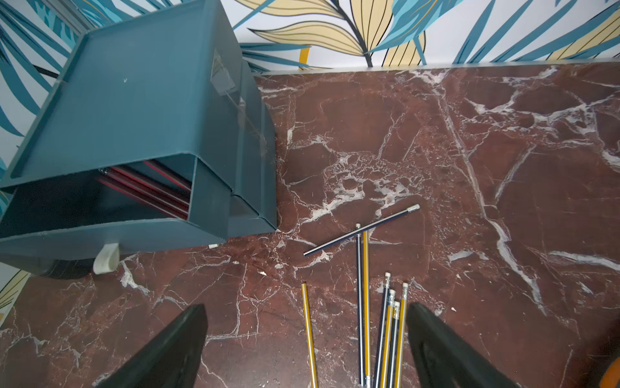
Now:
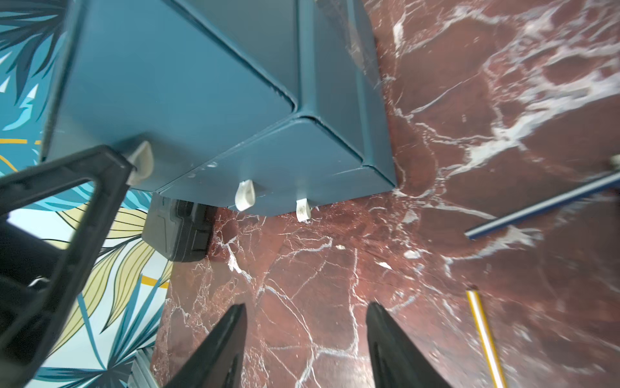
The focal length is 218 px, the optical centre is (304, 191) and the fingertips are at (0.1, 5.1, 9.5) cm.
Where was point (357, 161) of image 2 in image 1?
[256, 214]
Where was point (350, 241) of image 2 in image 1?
[243, 258]
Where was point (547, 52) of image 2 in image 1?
[345, 174]
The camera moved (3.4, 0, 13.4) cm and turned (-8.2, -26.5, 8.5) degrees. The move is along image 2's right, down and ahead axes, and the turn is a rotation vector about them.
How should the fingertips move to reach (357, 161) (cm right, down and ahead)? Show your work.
Same point in image 1: (256, 214)
Lens distortion: small, but non-square pixels can throw off triangulation
Depth ≈ 15.4 cm
Right of the camera ≈ 3.8 cm
Down from the camera ≈ -1.9 cm
From the fingertips = (right, down, depth) − fingertips = (3.8, -1.9, 15.4) − (0.1, 5.1, 9.5) = (3.7, -7.0, 5.9) cm
Between the fingers? no
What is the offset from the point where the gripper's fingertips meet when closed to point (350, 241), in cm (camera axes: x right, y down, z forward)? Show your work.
Same point in image 1: (243, 258)
Lens distortion: small, but non-square pixels can throw off triangulation
Depth ≈ 23.8 cm
Right of the camera ≈ 5.0 cm
Down from the camera ≈ 5.1 cm
From the fingertips = (right, down, depth) − fingertips = (5.0, 5.1, 23.8) − (0.1, 5.1, 9.5) = (4.9, 0.0, 14.3) cm
Between the fingers? no
